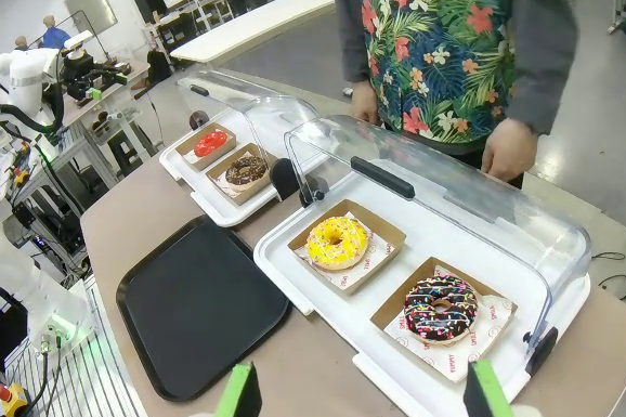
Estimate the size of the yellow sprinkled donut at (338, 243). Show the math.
Actual size ≈ 8.7 cm
Opposite edges: (308, 243), (367, 243)
Size in the image = 367 - 308 = 59 px
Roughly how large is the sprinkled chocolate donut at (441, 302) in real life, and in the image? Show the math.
Actual size ≈ 8.8 cm
Opposite edges: (405, 309), (477, 309)
Size in the image = 477 - 405 = 72 px
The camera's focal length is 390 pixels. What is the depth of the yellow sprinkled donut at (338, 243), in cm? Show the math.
Distance from the camera = focal length × actual size / size in the image = 390 × 8.7 / 59 = 57.5 cm
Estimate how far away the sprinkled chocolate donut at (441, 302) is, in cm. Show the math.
Distance from the camera = focal length × actual size / size in the image = 390 × 8.8 / 72 = 47.7 cm
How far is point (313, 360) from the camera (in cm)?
52.0
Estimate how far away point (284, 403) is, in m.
0.50
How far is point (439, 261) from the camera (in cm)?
50.6
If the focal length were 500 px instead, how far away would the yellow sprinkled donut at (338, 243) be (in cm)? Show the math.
Distance from the camera = focal length × actual size / size in the image = 500 × 8.7 / 59 = 73.7 cm
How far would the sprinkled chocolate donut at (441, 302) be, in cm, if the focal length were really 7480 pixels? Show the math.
Distance from the camera = focal length × actual size / size in the image = 7480 × 8.8 / 72 = 914.2 cm
